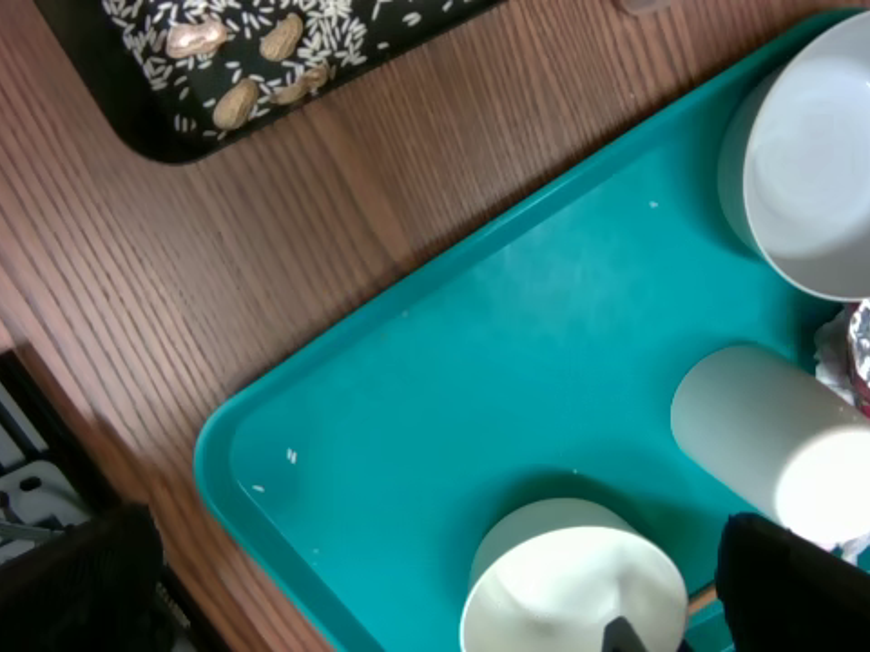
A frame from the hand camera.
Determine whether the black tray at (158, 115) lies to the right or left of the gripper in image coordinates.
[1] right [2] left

2

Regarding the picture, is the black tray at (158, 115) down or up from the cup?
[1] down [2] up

2

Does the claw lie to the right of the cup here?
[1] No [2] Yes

1

